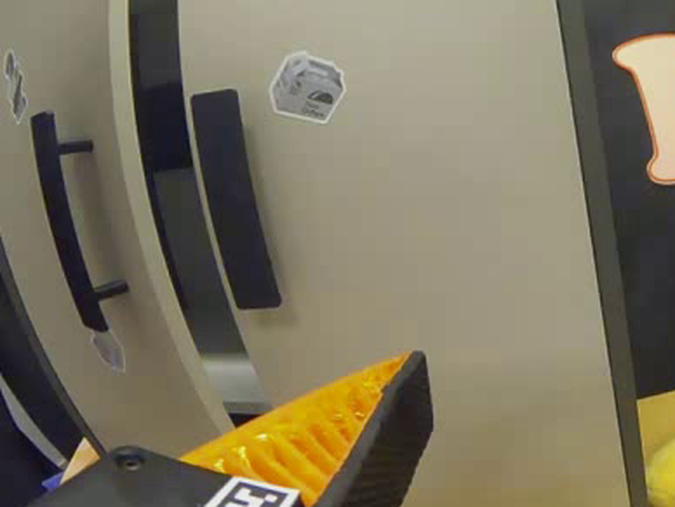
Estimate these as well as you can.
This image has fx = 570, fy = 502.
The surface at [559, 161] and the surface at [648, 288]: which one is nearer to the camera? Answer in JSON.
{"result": "surface at [559, 161]"}
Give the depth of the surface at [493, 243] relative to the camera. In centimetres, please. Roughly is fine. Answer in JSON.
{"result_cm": 33}
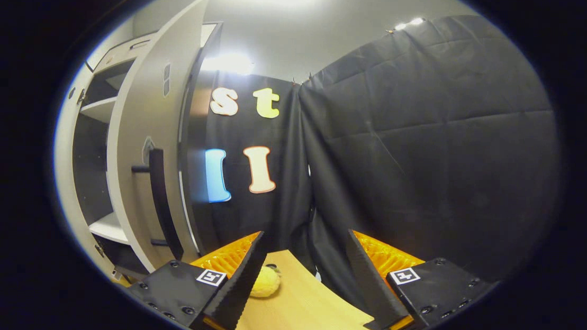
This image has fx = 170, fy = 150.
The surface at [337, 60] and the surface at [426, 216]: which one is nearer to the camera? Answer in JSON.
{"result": "surface at [426, 216]"}
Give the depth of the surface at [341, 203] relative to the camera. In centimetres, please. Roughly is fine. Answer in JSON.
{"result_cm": 86}
